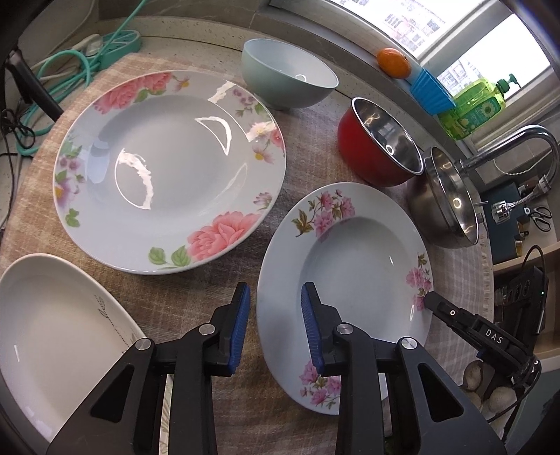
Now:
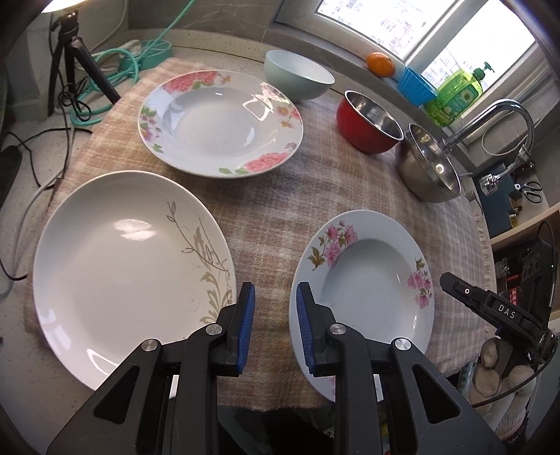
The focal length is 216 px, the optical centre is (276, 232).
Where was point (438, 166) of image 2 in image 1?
[455, 200]
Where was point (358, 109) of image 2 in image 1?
[367, 123]
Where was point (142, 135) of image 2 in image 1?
[56, 197]
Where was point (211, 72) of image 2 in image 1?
[163, 75]
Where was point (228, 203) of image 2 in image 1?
[174, 287]
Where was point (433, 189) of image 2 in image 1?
[447, 234]
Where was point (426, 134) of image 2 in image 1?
[446, 158]
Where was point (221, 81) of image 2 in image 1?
[176, 85]
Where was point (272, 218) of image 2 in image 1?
hidden
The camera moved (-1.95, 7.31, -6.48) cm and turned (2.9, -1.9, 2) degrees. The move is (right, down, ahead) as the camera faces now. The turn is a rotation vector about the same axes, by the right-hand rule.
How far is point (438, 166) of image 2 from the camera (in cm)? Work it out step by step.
In image 1: (455, 200)
Lens distortion: too large to triangulate
Depth by eye ≈ 29.9 cm
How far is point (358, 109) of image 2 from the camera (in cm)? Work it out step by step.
In image 1: (367, 123)
Lens distortion: too large to triangulate
Depth by eye ≈ 28.9 cm
